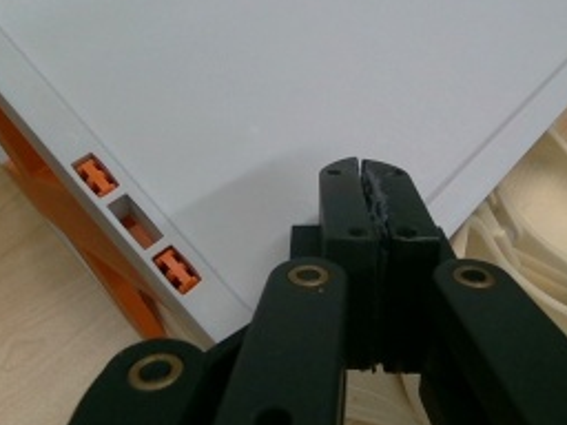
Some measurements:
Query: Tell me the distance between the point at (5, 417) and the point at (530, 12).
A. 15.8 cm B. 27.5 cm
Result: B.
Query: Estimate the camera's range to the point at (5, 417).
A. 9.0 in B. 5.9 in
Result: A.
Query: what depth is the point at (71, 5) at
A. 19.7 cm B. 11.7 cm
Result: B.
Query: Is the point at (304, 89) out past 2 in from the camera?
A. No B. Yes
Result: B.
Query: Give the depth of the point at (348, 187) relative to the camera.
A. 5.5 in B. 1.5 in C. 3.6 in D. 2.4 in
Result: C.
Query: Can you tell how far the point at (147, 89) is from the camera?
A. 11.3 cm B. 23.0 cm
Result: A.
